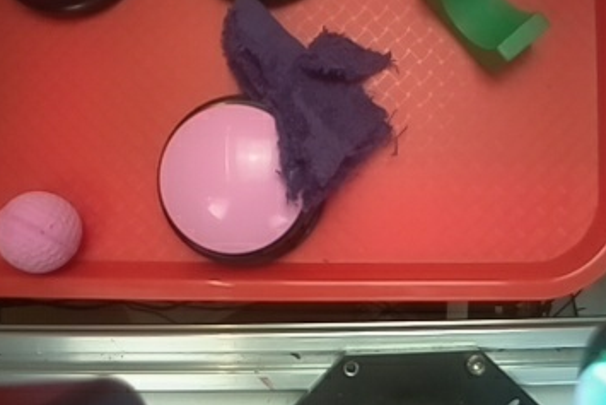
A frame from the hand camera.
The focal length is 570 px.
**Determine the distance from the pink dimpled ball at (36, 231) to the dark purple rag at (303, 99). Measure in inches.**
5.6 inches

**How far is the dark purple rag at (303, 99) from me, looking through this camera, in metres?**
0.257 metres

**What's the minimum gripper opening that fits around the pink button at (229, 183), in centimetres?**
5.9 centimetres

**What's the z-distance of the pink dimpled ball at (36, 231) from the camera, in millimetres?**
265 millimetres

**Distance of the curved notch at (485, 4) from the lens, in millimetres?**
288 millimetres

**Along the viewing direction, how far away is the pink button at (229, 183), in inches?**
10.1 inches

